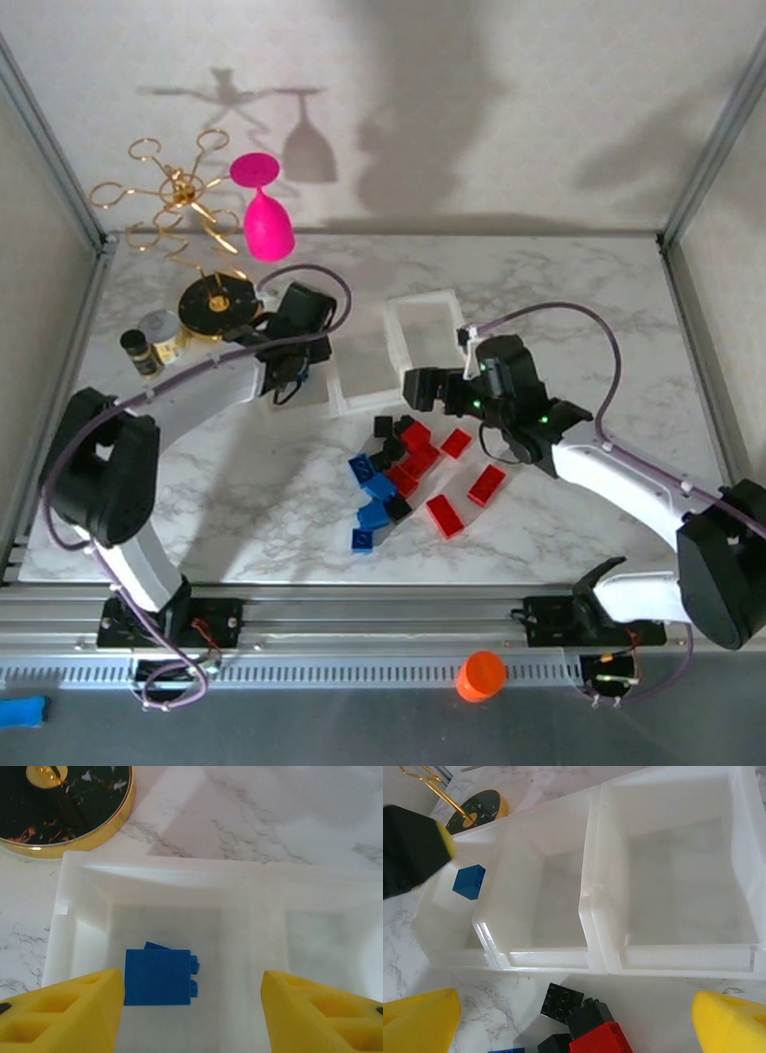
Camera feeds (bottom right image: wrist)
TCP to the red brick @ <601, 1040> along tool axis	6 centimetres
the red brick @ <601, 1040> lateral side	Right
